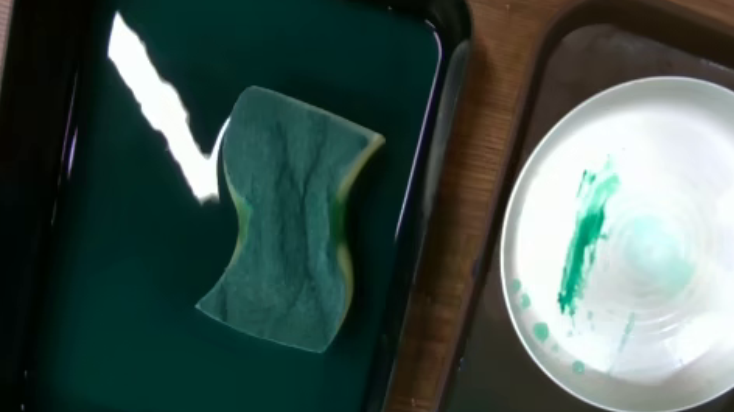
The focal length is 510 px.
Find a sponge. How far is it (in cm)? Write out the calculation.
Pixel: (296, 150)
Opposite edges: (263, 338), (310, 106)
Size in the image = sqrt((310 - 263)^2 + (338 - 106)^2) = 237 px
Actual size: about 11.2 cm
Depth = focal length * actual size / size in the image = 510 * 11.2 / 237 = 24.1 cm
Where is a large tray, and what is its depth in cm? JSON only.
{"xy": [95, 356], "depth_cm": 26.1}
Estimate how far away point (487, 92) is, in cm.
27.6
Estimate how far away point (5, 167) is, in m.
0.218
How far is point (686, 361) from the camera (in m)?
0.301
